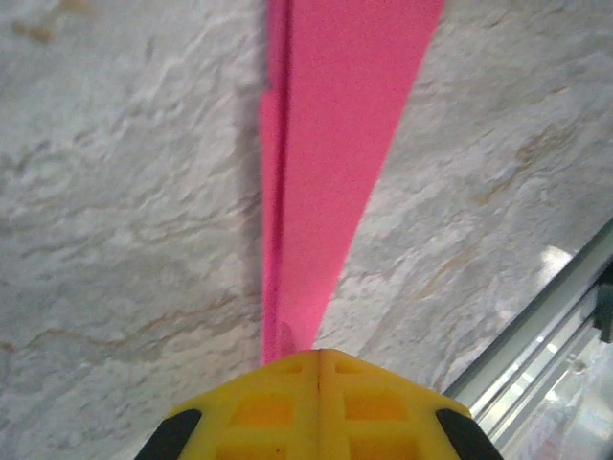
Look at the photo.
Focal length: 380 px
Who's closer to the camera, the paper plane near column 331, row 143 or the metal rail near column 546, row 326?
paper plane

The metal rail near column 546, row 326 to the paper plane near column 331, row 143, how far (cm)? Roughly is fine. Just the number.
21

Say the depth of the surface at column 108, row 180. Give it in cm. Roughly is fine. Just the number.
7

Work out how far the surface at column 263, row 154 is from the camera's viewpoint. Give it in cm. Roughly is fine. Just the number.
8

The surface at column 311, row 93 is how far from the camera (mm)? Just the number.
72

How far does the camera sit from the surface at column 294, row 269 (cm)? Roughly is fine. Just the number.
8

